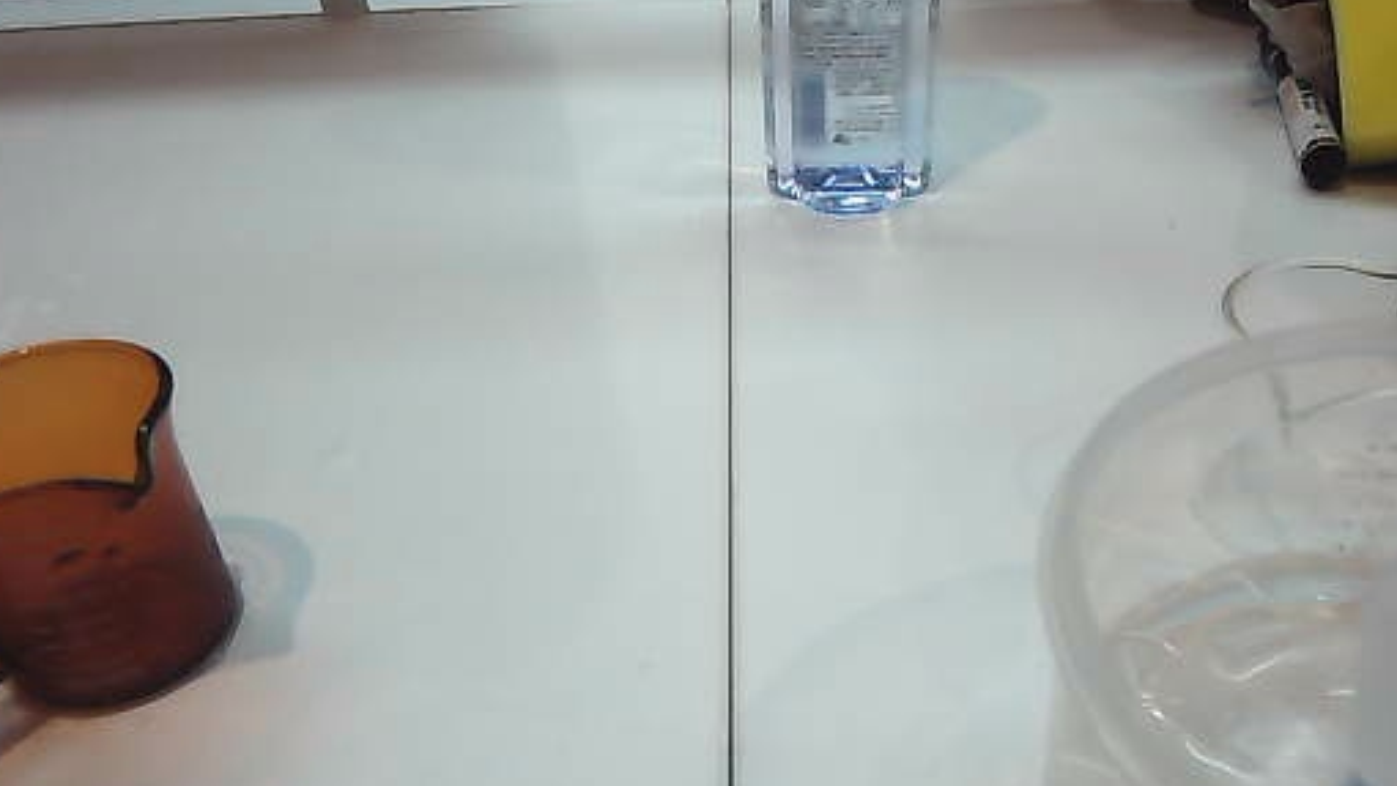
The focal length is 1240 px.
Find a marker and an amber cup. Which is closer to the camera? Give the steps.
Marker: at (1299, 121), depth ≈ 47.1 cm
Amber cup: at (39, 529), depth ≈ 24.3 cm
Depths: 24.3 < 47.1
Answer: amber cup
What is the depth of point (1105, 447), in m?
0.336
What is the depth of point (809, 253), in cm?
42.9
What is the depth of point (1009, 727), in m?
0.261
